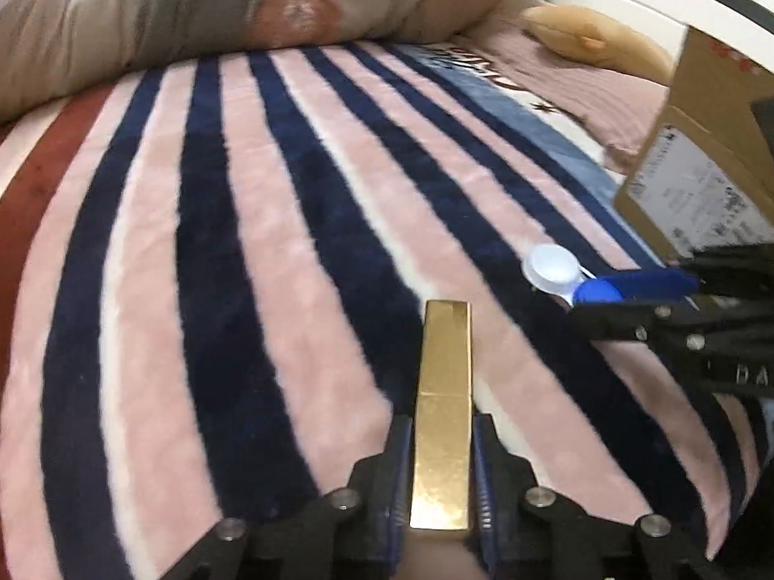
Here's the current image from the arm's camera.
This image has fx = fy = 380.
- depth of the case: 18.3 cm.
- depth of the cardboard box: 20.5 cm.
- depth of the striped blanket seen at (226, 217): 16.3 cm.
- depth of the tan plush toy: 37.5 cm.
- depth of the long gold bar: 11.8 cm.
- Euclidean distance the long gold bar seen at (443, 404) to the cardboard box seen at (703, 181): 23.8 cm.
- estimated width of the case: 3.1 cm.
